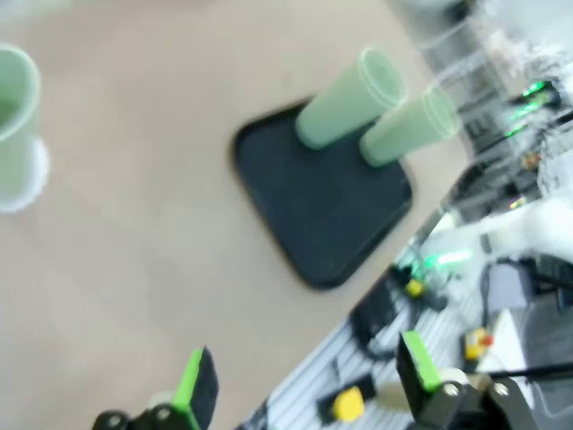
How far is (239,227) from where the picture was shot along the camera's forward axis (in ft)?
1.393

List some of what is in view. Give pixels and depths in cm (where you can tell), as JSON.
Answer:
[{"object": "lone cup", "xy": [6, 123]}, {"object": "tray", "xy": [329, 198], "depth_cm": 52.1}]

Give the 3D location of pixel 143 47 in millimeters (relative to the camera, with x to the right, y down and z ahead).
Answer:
(-194, -229, 402)

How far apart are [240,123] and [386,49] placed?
0.516m

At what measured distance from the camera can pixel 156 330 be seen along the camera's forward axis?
0.335 m

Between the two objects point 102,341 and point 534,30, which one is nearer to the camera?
point 102,341

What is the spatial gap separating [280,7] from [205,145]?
356 millimetres

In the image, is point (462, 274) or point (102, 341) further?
point (462, 274)

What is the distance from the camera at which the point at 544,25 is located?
114.42 inches

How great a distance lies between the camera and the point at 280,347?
0.413 metres

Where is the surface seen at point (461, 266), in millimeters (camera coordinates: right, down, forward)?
(479, 138, 849)

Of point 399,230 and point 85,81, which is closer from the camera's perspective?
point 85,81

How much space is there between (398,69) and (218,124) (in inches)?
21.39

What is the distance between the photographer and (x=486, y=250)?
79.1 cm

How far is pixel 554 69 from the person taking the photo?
4.884 feet

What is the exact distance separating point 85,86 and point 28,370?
0.326 m

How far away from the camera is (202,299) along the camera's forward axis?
375 millimetres

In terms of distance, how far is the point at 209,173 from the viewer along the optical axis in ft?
1.376
